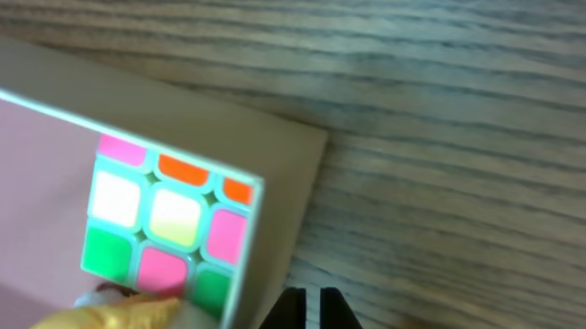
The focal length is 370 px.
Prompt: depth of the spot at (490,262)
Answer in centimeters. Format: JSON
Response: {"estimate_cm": 14.4}

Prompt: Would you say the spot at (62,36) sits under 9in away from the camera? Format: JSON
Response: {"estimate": true}

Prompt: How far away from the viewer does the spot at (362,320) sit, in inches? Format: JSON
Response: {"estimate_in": 6.3}

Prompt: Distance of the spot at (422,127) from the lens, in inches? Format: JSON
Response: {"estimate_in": 5.6}

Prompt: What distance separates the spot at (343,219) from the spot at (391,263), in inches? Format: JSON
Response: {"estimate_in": 1.1}

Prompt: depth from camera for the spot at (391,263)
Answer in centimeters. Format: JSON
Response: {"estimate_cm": 15.3}

